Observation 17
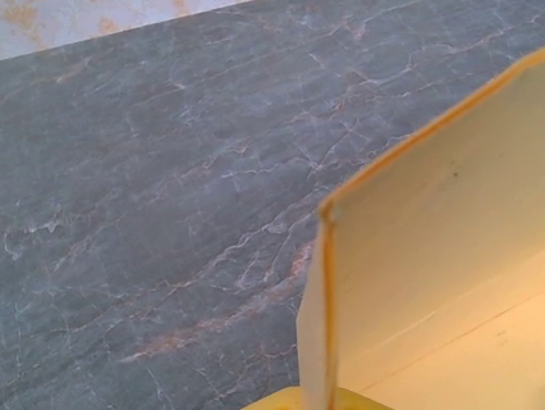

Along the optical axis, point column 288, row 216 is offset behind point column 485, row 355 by 8.6 cm.
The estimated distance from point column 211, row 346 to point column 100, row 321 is 6.6 cm.
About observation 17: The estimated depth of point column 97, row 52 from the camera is 44.7 cm.
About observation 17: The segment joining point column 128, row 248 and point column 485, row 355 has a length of 19.7 cm.
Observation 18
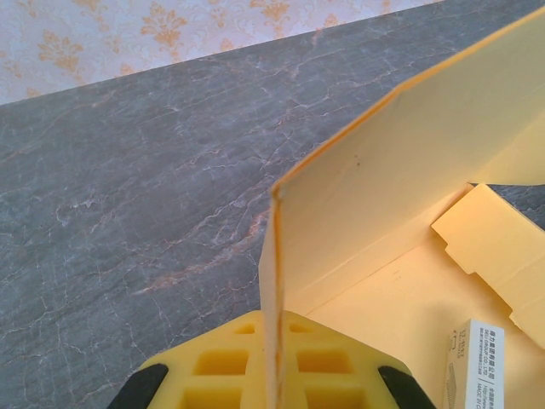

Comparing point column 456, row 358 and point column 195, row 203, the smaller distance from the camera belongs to point column 456, row 358.
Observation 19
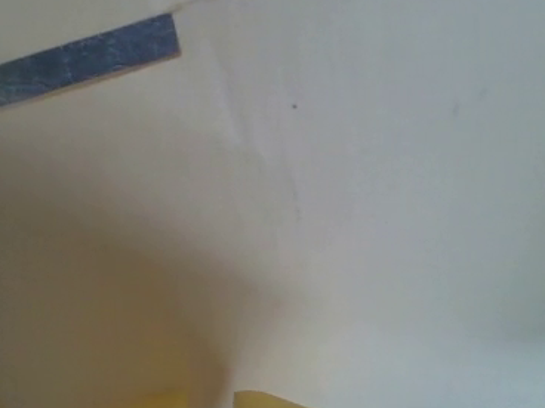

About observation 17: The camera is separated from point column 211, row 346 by 23.9 cm.
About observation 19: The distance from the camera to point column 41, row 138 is 7.3 cm.
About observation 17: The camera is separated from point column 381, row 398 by 18.8 cm.
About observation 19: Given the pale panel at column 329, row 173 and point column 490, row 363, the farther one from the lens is point column 490, row 363.
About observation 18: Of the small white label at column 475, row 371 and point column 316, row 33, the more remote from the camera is point column 316, row 33.
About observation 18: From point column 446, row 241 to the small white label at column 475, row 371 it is 7.0 cm.
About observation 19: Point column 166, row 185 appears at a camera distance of 7.7 cm.
